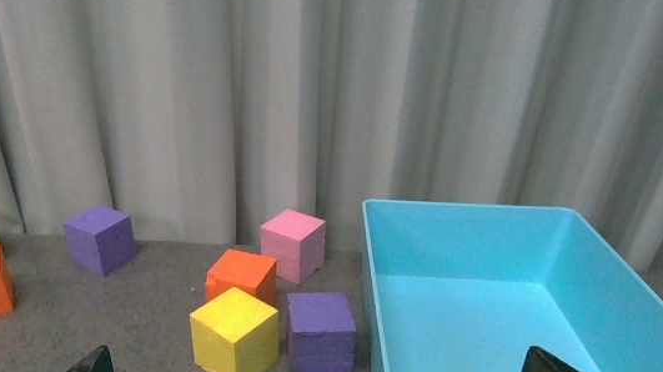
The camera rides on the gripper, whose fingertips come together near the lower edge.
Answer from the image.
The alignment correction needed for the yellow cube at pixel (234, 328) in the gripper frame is 3.8 cm to the left and 21.4 cm down.
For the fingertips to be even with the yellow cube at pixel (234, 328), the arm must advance 27.1 cm.
